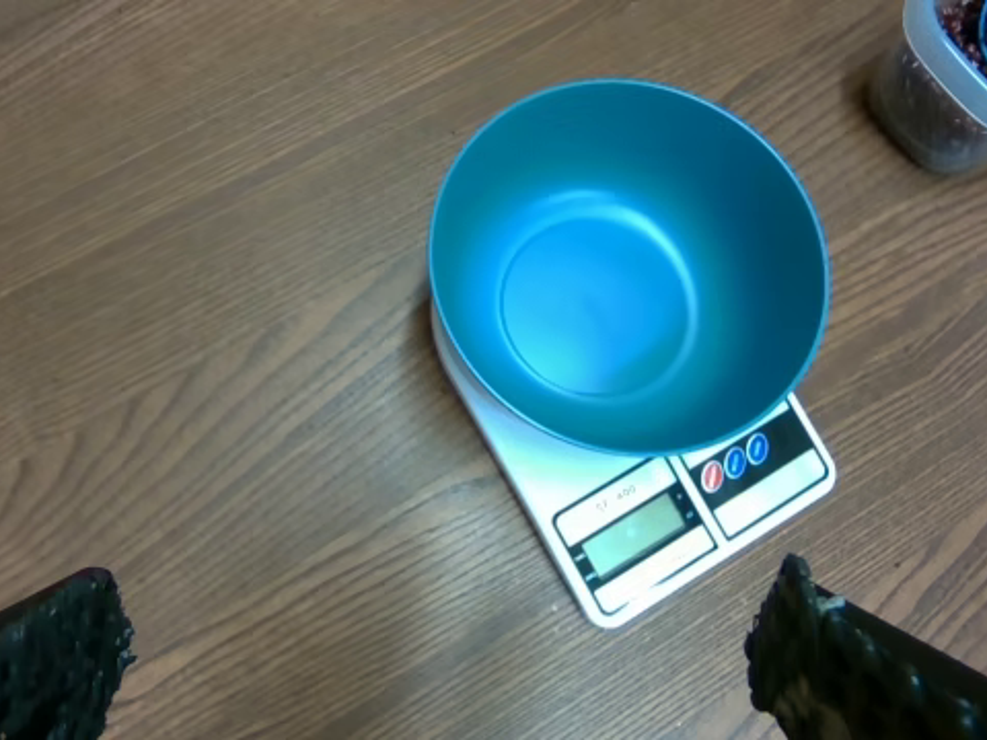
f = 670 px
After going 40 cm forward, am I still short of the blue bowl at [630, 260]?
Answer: No
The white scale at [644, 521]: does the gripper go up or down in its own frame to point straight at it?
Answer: For pointing at the white scale at [644, 521], the required vertical shift in gripper coordinates is down.
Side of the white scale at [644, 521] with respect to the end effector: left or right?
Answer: For alignment with the white scale at [644, 521], the direction of travel is right.
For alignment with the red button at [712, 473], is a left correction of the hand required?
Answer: No
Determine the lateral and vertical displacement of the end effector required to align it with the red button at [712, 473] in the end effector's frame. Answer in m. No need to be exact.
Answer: The alignment correction needed for the red button at [712, 473] in gripper coordinates is 0.13 m to the right and 0.12 m down.
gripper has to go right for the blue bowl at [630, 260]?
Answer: Yes
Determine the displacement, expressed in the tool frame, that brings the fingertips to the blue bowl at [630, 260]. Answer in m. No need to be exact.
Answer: Measured from the fingertips in the tool frame, the blue bowl at [630, 260] lies 0.09 m to the right, 0.03 m down and 0.26 m forward.
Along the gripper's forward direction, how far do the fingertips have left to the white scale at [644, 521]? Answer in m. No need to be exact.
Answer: For the fingertips to be even with the white scale at [644, 521], the arm must advance 0.19 m.
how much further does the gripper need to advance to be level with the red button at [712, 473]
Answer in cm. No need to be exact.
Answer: The red button at [712, 473] lies ahead of the gripper tips, along the gripper axis, by 21 cm.
